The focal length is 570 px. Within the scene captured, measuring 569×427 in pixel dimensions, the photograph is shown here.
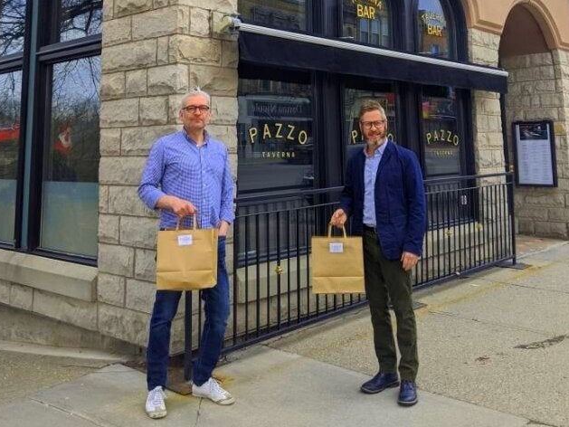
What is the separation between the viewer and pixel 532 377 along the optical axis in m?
3.99

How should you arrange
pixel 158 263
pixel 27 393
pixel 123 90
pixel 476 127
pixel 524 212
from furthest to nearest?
1. pixel 524 212
2. pixel 476 127
3. pixel 123 90
4. pixel 27 393
5. pixel 158 263

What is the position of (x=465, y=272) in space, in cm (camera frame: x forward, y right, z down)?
(692, 219, 72)

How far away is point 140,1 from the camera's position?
472 cm

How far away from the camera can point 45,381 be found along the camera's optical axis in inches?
171

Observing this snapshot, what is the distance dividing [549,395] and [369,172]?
184cm

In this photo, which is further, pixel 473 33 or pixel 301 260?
pixel 473 33

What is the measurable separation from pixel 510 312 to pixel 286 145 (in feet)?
9.04

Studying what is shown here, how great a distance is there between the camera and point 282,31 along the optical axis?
4.87 meters

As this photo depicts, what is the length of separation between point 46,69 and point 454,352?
4.78 meters

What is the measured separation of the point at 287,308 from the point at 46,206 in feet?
8.84

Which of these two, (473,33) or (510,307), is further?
(473,33)

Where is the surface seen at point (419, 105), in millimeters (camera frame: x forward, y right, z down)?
(7159, 1685, -1351)

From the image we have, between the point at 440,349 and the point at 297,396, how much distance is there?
1.45 metres

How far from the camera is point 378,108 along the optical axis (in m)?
3.58

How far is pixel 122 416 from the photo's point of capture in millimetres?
3571

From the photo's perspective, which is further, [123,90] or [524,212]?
[524,212]

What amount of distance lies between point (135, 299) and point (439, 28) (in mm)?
5541

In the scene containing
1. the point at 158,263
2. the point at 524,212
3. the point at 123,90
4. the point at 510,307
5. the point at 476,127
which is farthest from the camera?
the point at 524,212

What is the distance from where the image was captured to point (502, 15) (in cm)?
836

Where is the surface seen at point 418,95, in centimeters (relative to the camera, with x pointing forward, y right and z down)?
(718, 168, -148)

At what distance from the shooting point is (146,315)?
4544mm

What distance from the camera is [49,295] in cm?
550
